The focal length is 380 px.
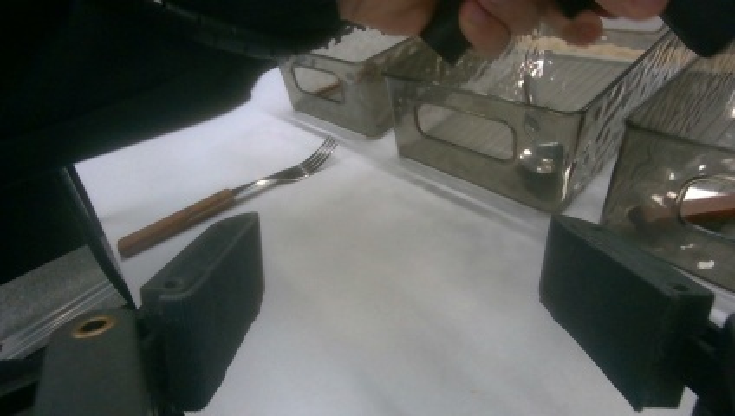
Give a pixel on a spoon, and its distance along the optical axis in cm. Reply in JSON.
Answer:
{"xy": [538, 156], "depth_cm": 23.0}

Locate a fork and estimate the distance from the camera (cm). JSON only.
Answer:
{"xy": [224, 201], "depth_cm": 32.2}

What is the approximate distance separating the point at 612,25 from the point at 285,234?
392mm

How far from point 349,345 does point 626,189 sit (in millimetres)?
173

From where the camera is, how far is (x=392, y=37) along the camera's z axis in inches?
21.04

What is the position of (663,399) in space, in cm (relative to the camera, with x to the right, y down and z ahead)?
(5.6, 3.6, 7.1)

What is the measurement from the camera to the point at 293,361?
0.206 m

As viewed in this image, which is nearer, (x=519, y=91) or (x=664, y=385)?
(x=664, y=385)

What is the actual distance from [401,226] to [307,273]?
0.242 ft

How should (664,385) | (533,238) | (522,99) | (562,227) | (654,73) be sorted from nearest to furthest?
(664,385) → (562,227) → (533,238) → (654,73) → (522,99)

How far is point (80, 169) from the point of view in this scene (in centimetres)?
43.9

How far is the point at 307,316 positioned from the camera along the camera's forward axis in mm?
227

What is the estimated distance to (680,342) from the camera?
6.7 cm

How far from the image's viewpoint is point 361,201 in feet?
0.987

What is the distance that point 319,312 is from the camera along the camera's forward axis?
0.746 feet

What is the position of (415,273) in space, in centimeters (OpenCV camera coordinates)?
(3.0, 4.1, 23.7)

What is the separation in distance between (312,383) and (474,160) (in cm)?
18.1

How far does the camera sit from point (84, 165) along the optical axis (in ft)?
1.467

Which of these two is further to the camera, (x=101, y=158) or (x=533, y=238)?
(x=101, y=158)
